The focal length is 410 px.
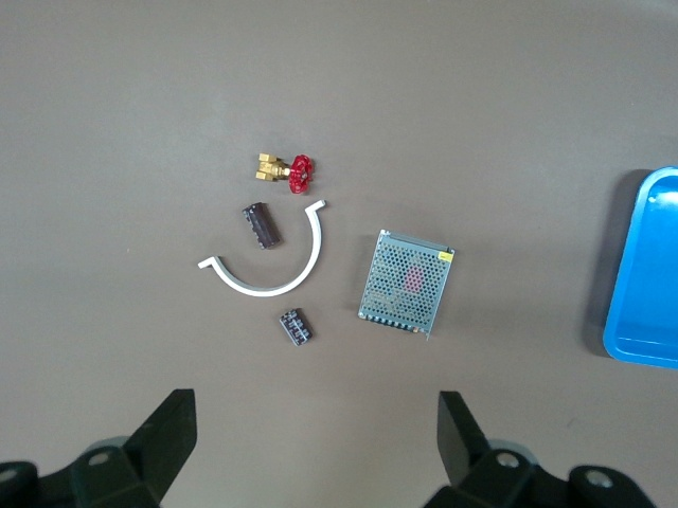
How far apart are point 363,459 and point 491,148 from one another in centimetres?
49.7

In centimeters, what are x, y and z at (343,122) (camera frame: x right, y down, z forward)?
(0.2, -18.5, 55.7)

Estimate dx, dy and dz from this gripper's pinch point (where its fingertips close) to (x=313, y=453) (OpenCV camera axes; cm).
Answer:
(-3.5, 24.2, 47.2)

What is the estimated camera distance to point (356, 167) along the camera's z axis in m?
0.566

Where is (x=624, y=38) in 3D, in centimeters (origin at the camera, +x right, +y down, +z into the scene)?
(36.1, -28.2, 52.2)

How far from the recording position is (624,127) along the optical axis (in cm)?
53.8

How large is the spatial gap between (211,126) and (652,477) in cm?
82.6

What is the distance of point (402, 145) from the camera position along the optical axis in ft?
1.831

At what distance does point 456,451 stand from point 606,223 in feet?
1.817

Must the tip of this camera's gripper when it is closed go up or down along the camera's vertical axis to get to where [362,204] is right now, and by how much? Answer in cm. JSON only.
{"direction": "up", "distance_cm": 13.7}

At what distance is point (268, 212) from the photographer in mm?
582

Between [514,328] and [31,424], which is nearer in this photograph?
[514,328]

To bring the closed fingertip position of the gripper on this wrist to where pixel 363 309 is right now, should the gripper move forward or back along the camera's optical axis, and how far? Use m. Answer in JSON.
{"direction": "forward", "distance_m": 0.412}

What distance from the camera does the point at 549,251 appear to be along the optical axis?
1.868ft

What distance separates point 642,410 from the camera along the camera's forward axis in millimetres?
597

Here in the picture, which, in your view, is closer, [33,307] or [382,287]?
[382,287]

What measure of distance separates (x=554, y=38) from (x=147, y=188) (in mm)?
587

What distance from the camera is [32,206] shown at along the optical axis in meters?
0.598

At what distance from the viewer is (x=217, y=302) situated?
0.607 m

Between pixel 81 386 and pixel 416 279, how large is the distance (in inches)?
21.51

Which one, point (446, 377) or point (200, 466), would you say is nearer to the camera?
point (446, 377)

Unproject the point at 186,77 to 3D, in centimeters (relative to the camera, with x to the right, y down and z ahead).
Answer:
(-21.3, -24.8, 55.9)

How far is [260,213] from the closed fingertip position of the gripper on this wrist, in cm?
42.9

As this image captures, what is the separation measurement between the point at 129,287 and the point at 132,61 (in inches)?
12.56

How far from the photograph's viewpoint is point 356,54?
1.779 feet
